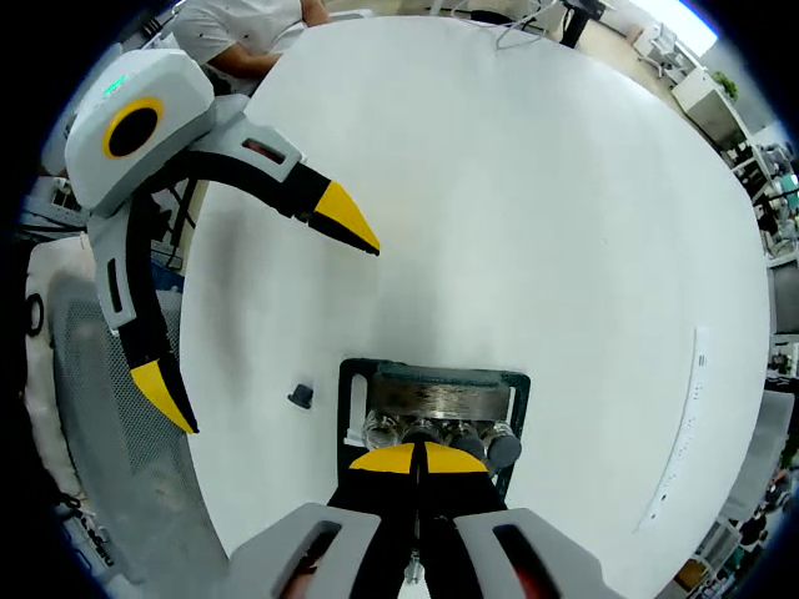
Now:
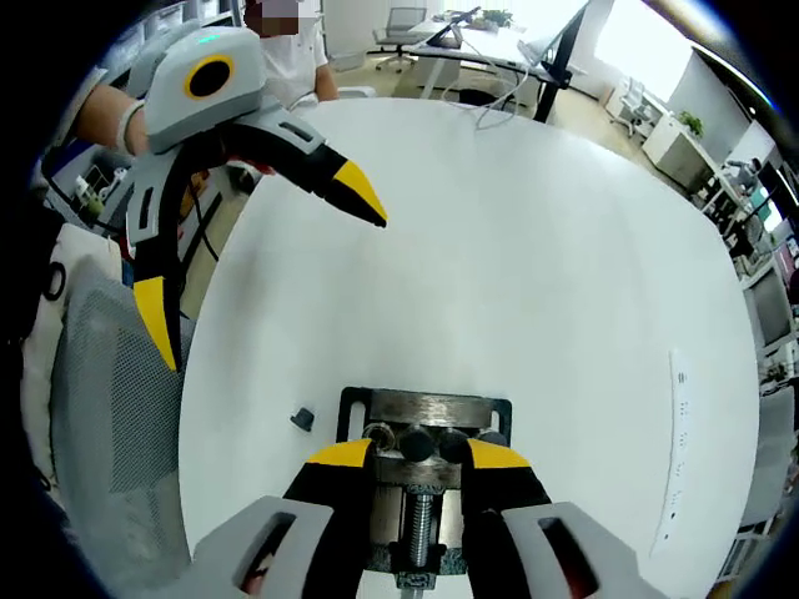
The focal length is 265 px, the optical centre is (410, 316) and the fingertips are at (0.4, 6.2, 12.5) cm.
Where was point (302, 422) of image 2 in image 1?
[300, 400]
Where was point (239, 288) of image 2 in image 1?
[223, 256]
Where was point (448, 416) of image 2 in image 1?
[459, 408]
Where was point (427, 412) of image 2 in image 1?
[435, 404]
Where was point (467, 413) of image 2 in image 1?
[481, 405]
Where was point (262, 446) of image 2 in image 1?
[263, 425]
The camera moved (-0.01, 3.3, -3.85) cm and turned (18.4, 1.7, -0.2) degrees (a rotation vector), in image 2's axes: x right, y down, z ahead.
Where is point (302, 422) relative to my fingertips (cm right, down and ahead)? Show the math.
Same point in image 1: (300, 400)
Lens distortion: large, but it mostly cancels out here
Corrected for the turn = (300, 400) rotated by (-18.4, -1.7, 0.2) degrees = (269, 510)
Disparity in y = 510 - 422 = 88 px
Pixels from centre = 510 - 316 = 194 px
Depth = (focal length * move down - pixels from centre * move ahead) / disparity = (265 * 3.3 - 194 * (-3.85)) / 88 = (874.5 - (-746.9)) / 88 = 1621.4 / 88 = 18.4 cm
Right of the camera ~ -8.5 cm
Down from the camera ~ 8.4 cm
Offset = (right, down, depth) - fingertips = (-8.5, 8.4, 18.4) - (0.4, 6.2, 12.5) = (-8.9, 2.2, 5.9) cm
Would closing now pinch that exact spot? no
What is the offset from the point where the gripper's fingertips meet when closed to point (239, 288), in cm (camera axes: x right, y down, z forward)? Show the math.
Same point in image 1: (223, 256)
Lens distortion: too large to triangulate
Depth ~ 23.6 cm
Right of the camera ~ -18.0 cm
Down from the camera ~ -2.9 cm
Offset = (right, down, depth) - fingertips = (-18.0, -2.9, 23.6) - (0.4, 6.2, 12.5) = (-18.4, -9.1, 11.1) cm
Would closing now pinch that exact spot? no
